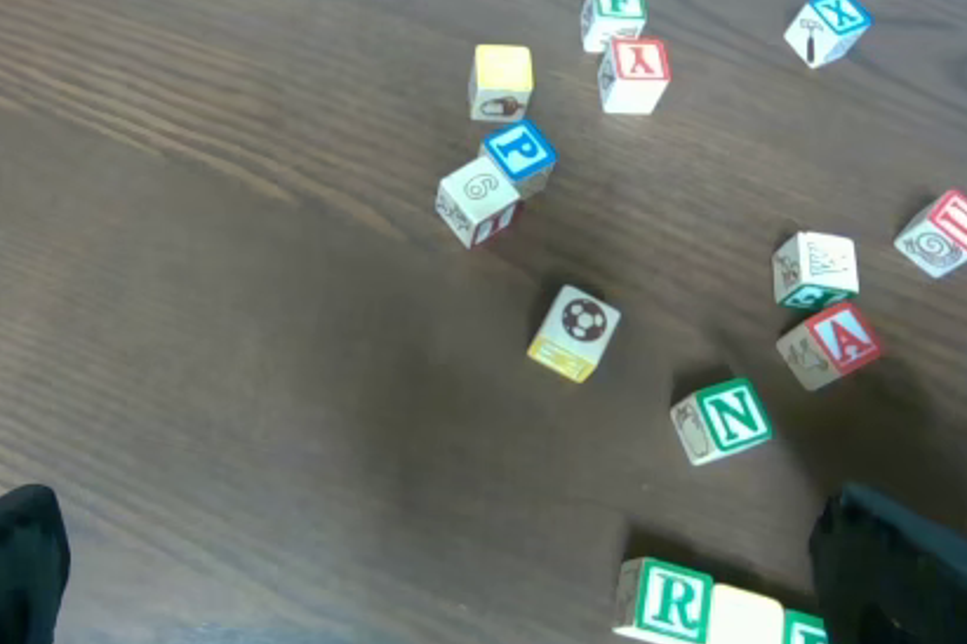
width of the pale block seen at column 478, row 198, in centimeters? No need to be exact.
The width of the pale block seen at column 478, row 198 is 4 cm.
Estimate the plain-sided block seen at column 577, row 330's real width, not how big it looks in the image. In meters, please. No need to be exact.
The span of the plain-sided block seen at column 577, row 330 from edge to edge is 0.03 m.
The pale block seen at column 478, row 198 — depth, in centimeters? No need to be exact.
The range from the camera to the pale block seen at column 478, row 198 is 38 cm.
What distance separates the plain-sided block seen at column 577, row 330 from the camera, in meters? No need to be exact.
In this image, the depth of the plain-sided block seen at column 577, row 330 is roughly 0.35 m.
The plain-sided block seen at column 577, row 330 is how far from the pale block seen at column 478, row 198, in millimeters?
The Euclidean distance from the pale block seen at column 478, row 198 to the plain-sided block seen at column 577, row 330 measures 82 mm.
